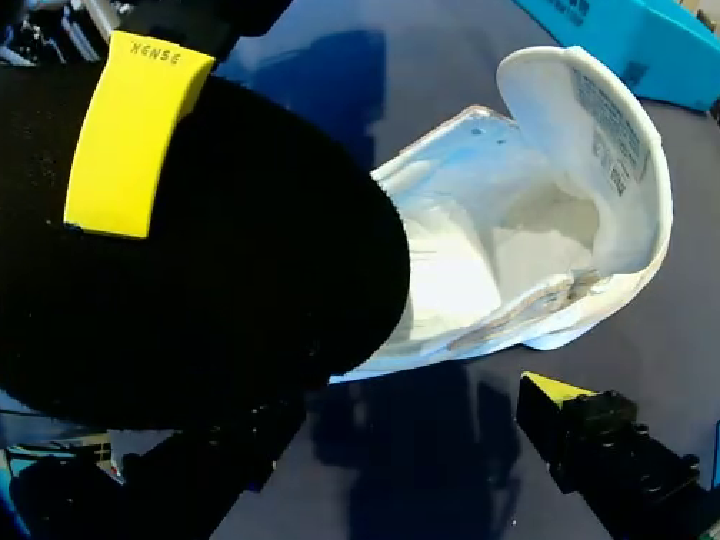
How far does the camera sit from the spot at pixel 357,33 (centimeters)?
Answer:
31 centimeters.
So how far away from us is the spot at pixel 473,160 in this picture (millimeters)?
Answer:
121 millimeters.
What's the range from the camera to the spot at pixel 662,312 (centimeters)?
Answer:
15 centimeters.
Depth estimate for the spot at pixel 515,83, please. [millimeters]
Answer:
77 millimeters.
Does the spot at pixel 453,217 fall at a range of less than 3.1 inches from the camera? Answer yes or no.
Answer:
No.
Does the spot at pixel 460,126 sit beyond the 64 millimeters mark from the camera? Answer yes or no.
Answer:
Yes.
